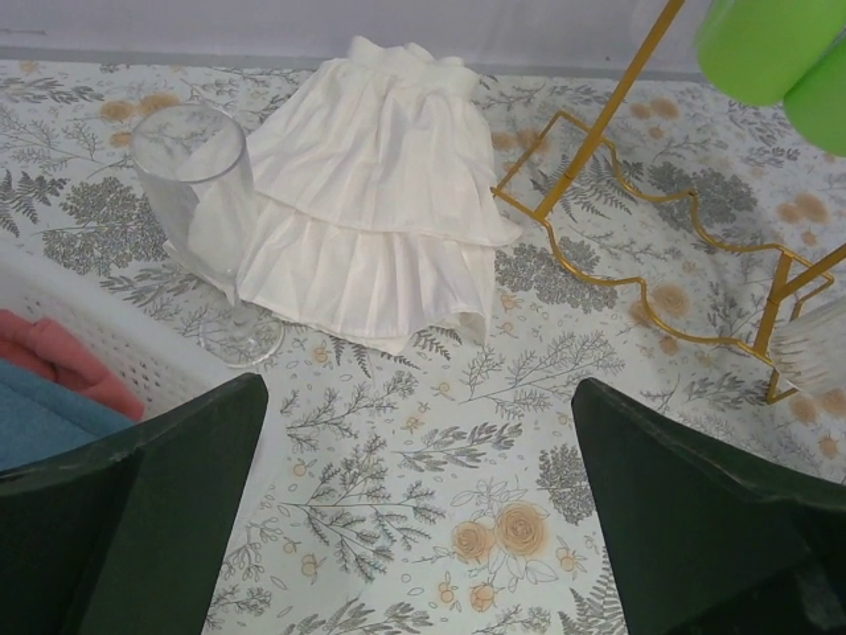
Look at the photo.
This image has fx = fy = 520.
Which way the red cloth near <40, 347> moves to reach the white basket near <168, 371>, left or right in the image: right.
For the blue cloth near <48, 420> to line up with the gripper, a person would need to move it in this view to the right.
